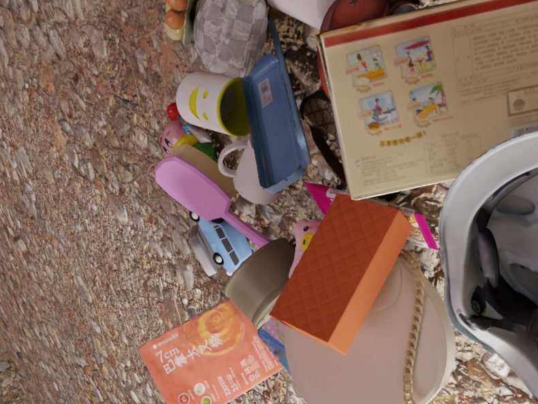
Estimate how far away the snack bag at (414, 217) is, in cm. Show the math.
Opposite edges: (308, 191), (431, 232)
True size ≈ 16.8 cm
Size in the image = √((431 − 308)² + (232 − 191)²) = 130 px
Focal length ≈ 620 px
Depth = focal length × true size ÷ size in the image = 620 × 16.8 ÷ 130 = 80.1 cm
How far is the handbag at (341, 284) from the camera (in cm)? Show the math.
Opposite edges: (378, 203), (308, 336)
True size ≈ 18.0 cm
Size in the image = √((378 − 308)² + (336 − 203)²) = 150 px
Depth = focal length × true size ÷ size in the image = 620 × 18.0 ÷ 150 = 74.4 cm
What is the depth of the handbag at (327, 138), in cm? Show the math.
Opposite edges: (312, 93), (393, 202)
True size ≈ 16.7 cm
Size in the image = √((393 − 312)² + (202 − 93)²) = 136 px
Depth = focal length × true size ÷ size in the image = 620 × 16.7 ÷ 136 = 76.1 cm
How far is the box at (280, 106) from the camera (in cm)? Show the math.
Opposite edges: (269, 20), (302, 175)
True size ≈ 19.7 cm
Size in the image = √((302 − 269)² + (175 − 20)²) = 158 px
Depth = focal length × true size ÷ size in the image = 620 × 19.7 ÷ 158 = 77.3 cm
